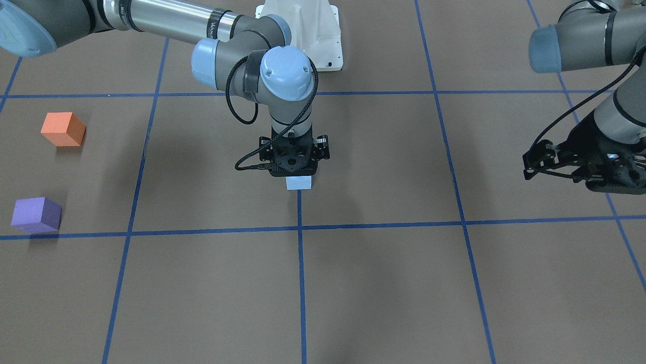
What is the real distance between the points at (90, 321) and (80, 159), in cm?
40.2
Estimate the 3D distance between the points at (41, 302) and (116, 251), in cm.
17.1
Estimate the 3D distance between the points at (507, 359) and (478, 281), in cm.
16.3
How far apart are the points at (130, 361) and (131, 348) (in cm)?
2.5
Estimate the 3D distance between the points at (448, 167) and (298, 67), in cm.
56.6
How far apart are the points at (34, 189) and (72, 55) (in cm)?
42.5
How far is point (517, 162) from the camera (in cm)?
93.6
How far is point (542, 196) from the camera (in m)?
0.902
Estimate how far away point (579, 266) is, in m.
0.827
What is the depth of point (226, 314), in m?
0.749
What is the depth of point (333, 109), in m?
0.980
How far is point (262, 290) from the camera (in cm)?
77.2
